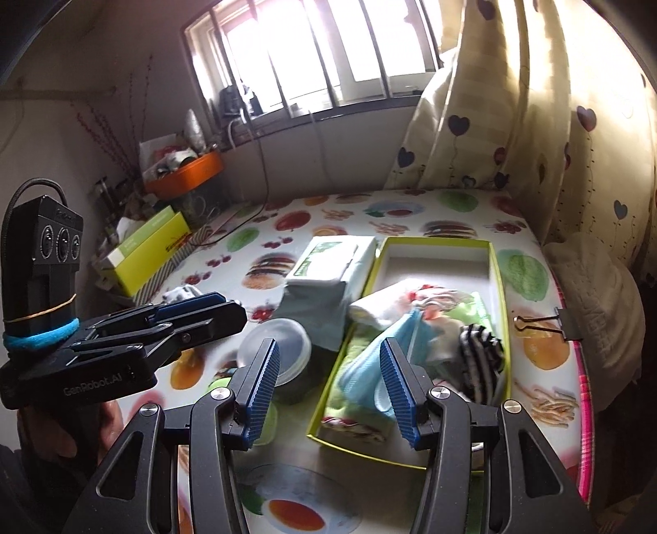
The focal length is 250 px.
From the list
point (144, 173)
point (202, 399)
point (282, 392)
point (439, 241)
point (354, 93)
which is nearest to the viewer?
point (202, 399)

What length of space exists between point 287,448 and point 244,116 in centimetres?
82.4

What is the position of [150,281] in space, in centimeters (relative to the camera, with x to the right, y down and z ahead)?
(-42.2, 0.6, 49.2)

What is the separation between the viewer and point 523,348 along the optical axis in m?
0.199

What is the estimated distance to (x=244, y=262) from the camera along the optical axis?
1.561ft

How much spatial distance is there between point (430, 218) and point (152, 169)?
83.9 cm

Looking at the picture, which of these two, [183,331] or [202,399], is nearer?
[202,399]

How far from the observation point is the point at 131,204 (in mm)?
766

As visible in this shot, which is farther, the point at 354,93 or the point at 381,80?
the point at 354,93

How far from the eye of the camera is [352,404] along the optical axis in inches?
7.10

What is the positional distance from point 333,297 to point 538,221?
0.569 metres

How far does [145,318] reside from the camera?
0.486 ft

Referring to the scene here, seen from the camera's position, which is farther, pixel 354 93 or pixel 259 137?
pixel 259 137

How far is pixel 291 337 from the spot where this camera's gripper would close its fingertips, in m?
0.101

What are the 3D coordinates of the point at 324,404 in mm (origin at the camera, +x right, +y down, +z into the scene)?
(-3, 106, 195)

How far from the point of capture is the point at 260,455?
0.193 m

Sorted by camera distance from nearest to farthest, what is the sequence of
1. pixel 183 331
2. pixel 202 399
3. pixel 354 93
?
pixel 202 399
pixel 183 331
pixel 354 93

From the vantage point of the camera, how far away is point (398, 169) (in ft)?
1.777

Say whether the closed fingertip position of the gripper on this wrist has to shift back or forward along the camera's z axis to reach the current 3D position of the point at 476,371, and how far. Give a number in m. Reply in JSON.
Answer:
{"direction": "forward", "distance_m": 0.029}

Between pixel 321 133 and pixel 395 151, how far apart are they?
20.2 cm

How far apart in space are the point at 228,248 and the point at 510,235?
0.569 meters

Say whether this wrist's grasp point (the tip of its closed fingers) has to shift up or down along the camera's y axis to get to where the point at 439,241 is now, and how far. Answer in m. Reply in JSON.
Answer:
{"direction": "up", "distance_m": 0.089}

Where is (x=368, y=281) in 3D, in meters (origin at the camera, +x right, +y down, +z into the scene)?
(0.047, 0.003, 0.293)

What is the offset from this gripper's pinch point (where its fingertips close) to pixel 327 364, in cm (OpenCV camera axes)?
(-0.2, 5.3, 12.7)

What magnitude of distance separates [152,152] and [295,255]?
0.679 m

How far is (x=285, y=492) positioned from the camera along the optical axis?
159 mm

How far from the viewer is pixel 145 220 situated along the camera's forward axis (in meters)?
0.711
